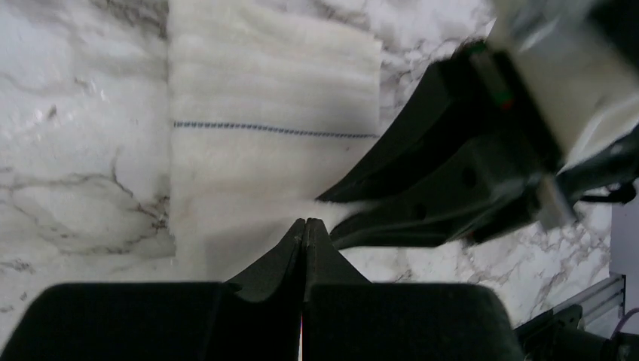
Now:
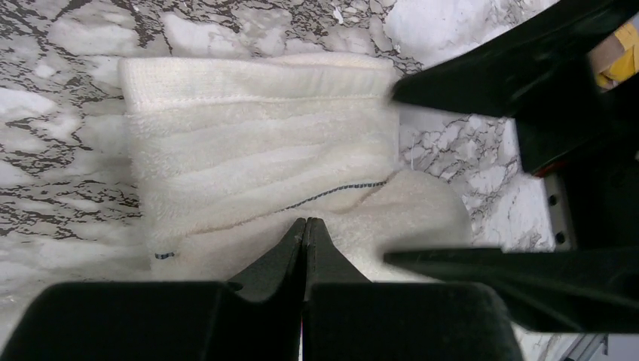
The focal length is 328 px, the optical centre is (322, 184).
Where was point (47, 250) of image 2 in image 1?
[154, 43]
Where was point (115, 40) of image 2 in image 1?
out of view
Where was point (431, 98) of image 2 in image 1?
moved
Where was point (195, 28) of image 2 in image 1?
out of view
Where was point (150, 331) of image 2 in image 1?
on the gripper
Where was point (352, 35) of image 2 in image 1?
out of view
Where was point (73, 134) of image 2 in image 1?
out of view
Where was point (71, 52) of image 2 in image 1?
out of view
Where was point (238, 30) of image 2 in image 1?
out of view
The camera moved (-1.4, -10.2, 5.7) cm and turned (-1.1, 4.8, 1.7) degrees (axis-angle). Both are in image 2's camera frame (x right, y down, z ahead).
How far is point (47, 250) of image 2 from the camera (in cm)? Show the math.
Same point in image 1: (154, 43)
Lens distortion: small
Without the rotation = (154, 43) rotated by (1.1, -4.8, -1.7) degrees = (111, 34)
Disparity in y = 34 - 250 = -216 px
Pixels from centre = 34 - 184 = -150 px
Depth = (focal length * move down - pixels from centre * move ahead) / disparity = (328 * (-10.2) - (-150) * 5.7) / (-216) = (-3345.6 - (-855)) / (-216) = -2490.6 / (-216) = 11.5 cm
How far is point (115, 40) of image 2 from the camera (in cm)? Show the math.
Same point in image 1: out of view, so can't triangulate
Depth by eye ~ 12.3 cm
